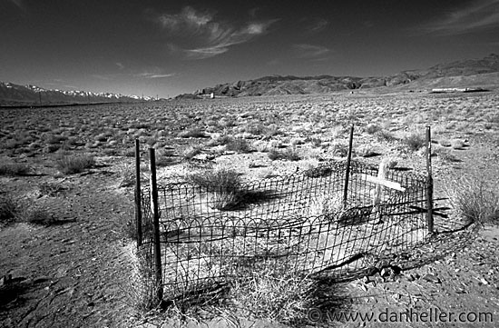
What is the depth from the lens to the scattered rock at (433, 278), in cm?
402.0
